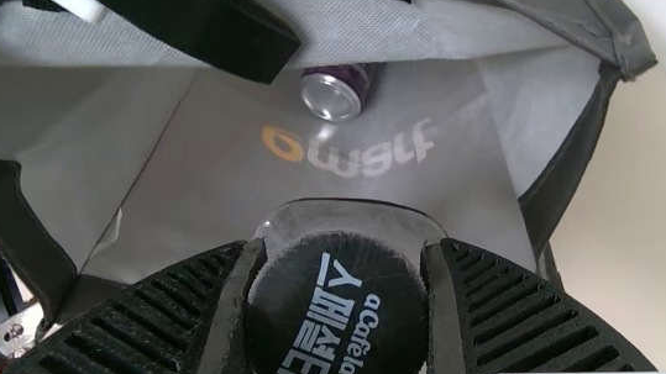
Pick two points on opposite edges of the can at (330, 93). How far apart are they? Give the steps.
Physical span ≈ 5.7 cm
Endpoints: (300, 93), (368, 93)
Apparent span = 368 - 300 = 68 px
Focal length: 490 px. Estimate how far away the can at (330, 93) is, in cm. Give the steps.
Depth = focal length · physical span / apparent span = 490 · 5.7 / 68 = 41.1 cm
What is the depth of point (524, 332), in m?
0.082
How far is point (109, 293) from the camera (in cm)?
22.7
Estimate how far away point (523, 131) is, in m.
0.200
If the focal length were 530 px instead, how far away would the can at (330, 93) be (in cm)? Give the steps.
Depth = focal length · physical span / apparent span = 530 · 5.7 / 68 = 44.4 cm
